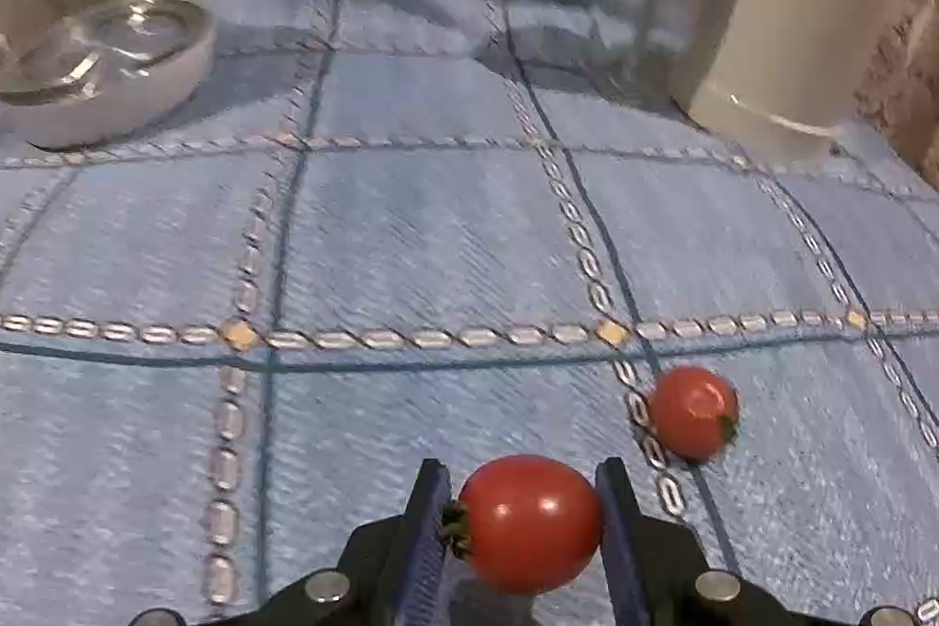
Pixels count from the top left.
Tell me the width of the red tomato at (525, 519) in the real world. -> Approx. 29 millimeters
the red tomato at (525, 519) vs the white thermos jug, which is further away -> The white thermos jug
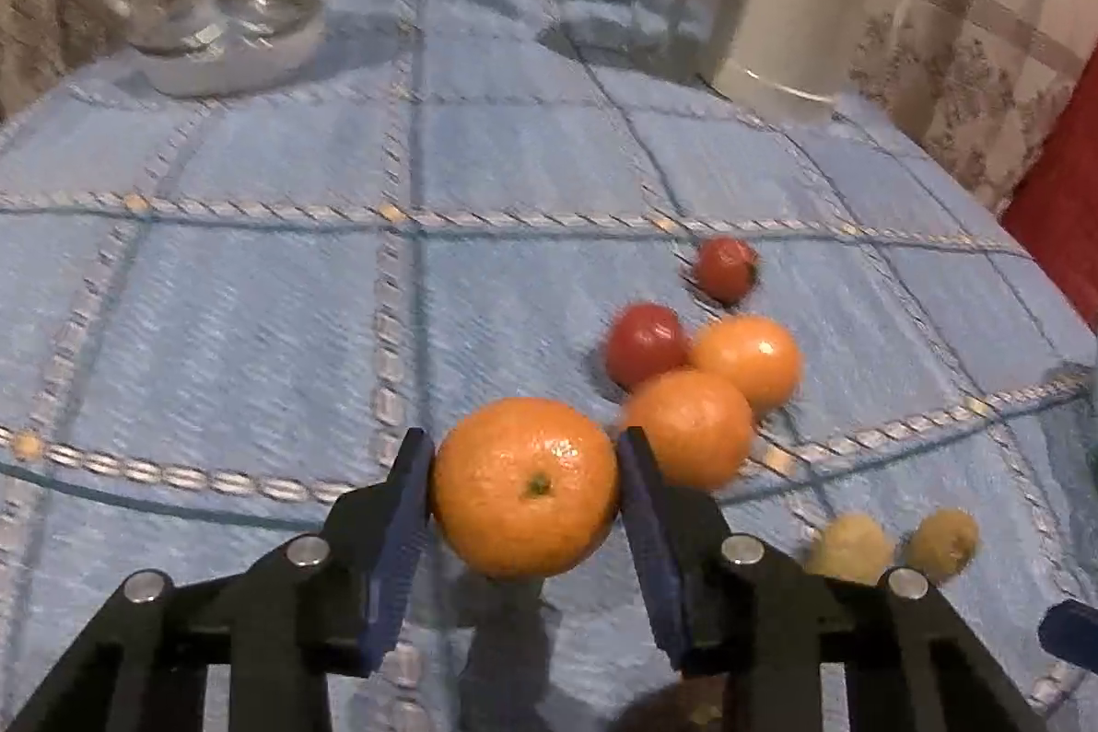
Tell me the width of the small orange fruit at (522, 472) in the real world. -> Approx. 37 millimeters
